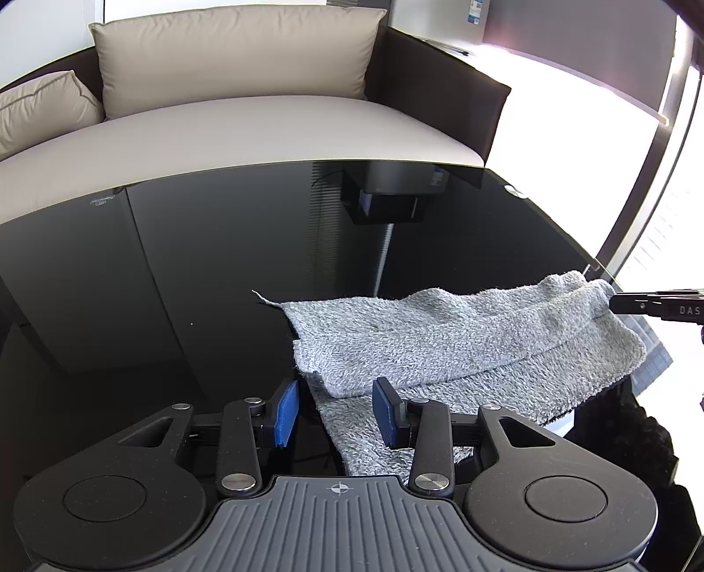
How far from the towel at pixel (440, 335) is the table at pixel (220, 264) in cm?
17.6 centimetres

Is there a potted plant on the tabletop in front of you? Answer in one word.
No

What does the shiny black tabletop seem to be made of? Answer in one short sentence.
It seems to be made of glossy dark glass.

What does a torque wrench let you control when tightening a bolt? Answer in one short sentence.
It lets you control how much twisting force is applied to the bolt.

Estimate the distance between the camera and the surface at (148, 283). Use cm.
23.2 centimetres

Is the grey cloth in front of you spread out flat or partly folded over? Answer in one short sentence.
The grey cloth is partly folded over itself.

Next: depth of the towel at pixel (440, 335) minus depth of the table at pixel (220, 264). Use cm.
-5.9 centimetres

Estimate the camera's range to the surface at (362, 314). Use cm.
21.1 centimetres

